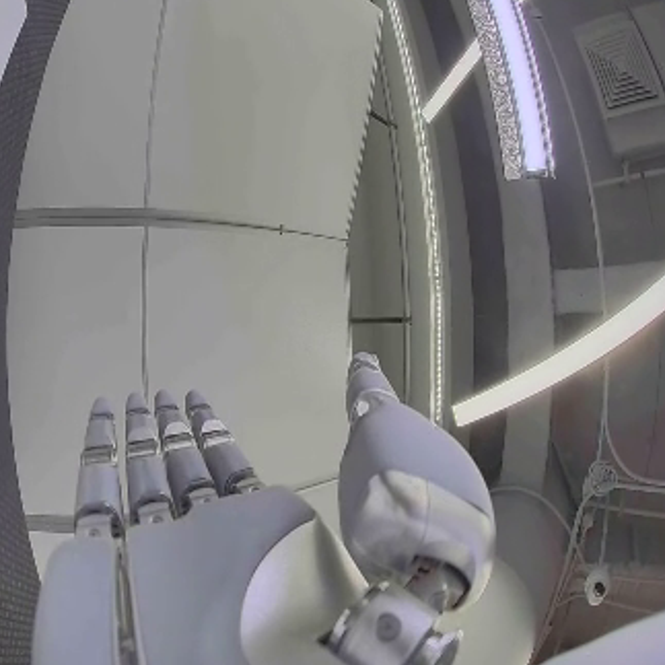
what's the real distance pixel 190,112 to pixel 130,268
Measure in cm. 51.0 centimetres
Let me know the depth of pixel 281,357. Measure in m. 1.173 metres
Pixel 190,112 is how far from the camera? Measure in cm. 79.1 centimetres
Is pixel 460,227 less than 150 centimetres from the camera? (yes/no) no
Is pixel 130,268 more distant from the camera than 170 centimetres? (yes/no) no
